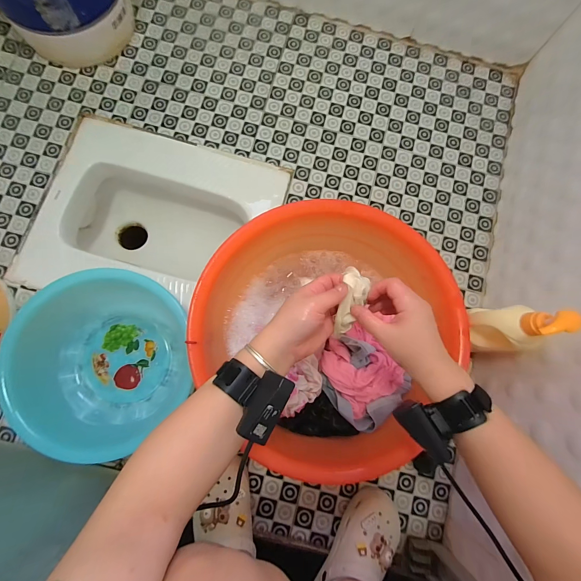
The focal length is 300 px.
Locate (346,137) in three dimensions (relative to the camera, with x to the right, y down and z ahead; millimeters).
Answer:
(139, -374, 761)

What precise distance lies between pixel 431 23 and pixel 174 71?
25.85 inches

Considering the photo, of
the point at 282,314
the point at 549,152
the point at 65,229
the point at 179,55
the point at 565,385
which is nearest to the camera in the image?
the point at 282,314

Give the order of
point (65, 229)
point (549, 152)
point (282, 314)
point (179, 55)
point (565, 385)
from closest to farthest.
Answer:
1. point (282, 314)
2. point (565, 385)
3. point (549, 152)
4. point (65, 229)
5. point (179, 55)

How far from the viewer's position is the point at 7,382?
518 mm

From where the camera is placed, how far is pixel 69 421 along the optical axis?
1.806 ft

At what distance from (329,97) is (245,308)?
0.580 m

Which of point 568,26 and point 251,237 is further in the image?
point 568,26

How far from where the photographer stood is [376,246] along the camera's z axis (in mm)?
620

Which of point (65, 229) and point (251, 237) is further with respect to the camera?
point (65, 229)

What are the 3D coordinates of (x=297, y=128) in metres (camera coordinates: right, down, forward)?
(0.017, -0.394, 0.760)

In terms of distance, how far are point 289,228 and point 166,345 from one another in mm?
357

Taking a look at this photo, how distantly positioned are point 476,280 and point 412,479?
0.460m

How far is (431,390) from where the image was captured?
331mm

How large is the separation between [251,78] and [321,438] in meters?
0.860

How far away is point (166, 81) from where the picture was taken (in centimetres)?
77.0

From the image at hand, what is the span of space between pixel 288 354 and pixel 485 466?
0.237 meters

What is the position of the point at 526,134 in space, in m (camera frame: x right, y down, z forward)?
(0.546, -0.357, 0.716)

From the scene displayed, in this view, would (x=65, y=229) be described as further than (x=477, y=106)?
No

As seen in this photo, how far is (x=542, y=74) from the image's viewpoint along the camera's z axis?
736 millimetres

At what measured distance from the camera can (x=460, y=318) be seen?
53.4 centimetres

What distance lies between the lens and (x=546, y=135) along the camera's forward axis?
2.138 feet

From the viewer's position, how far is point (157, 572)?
0.219 meters
